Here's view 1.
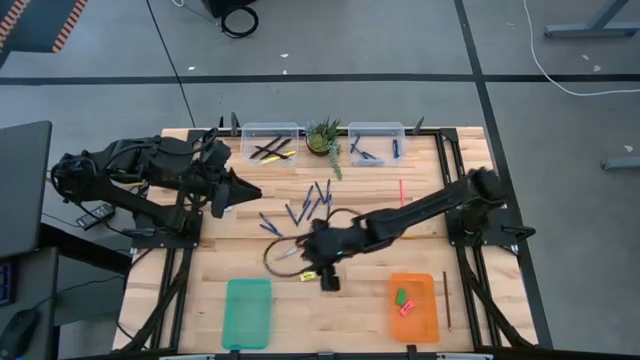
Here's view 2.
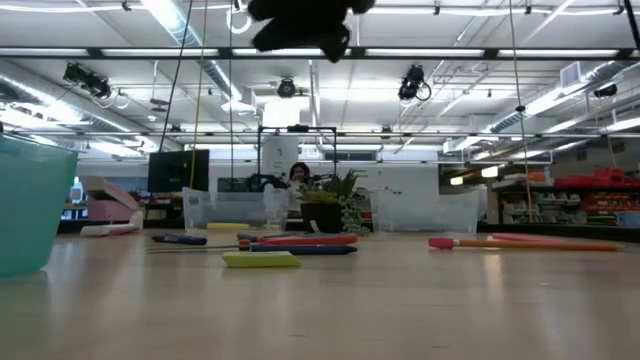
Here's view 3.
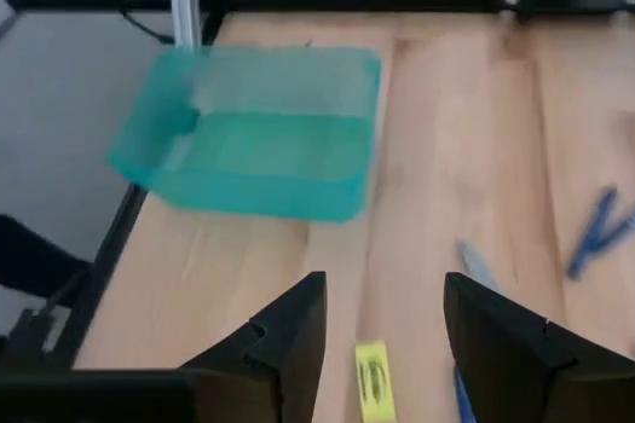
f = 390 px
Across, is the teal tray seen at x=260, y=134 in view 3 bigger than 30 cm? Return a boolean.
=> False
